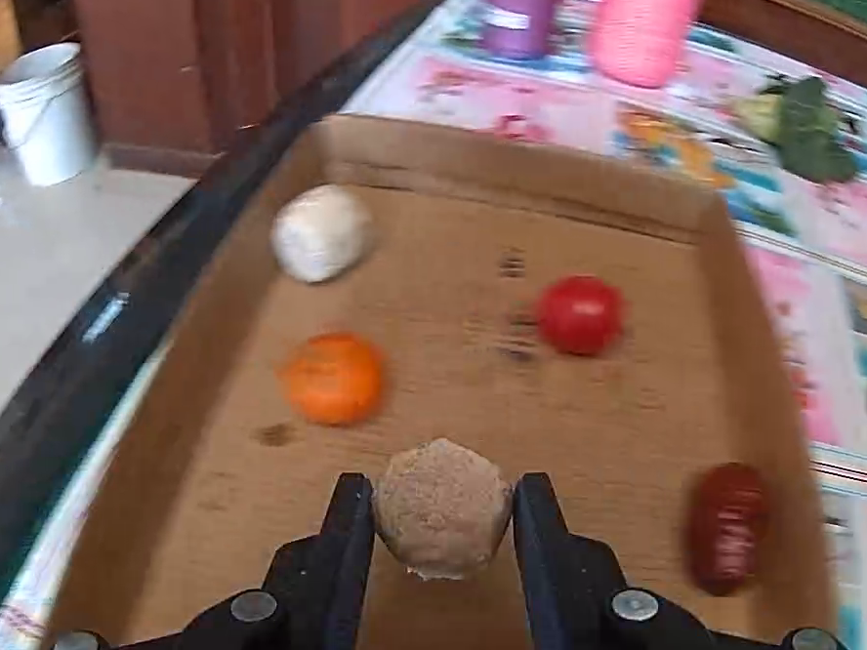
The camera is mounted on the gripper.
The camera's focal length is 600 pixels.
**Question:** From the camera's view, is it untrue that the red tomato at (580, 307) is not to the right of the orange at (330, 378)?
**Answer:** Yes

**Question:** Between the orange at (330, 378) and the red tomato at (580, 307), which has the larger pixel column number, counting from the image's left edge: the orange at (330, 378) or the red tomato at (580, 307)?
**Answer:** The red tomato

